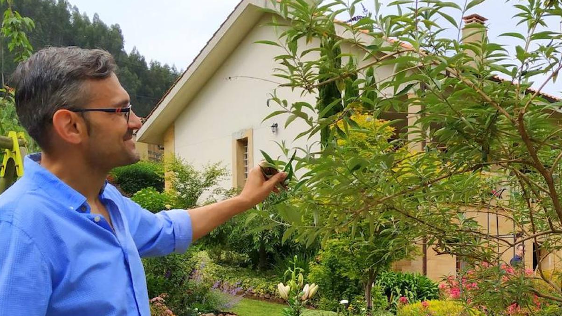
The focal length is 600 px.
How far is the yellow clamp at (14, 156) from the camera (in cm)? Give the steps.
Edge pixels: (8, 132), (5, 176)
Actual size ≈ 23.8 cm
Apparent size = √((8 − 5)² + (176 − 132)²) = 44 px
Depth = focal length × actual size / apparent size = 600 × 23.8 / 44 = 324.5 cm
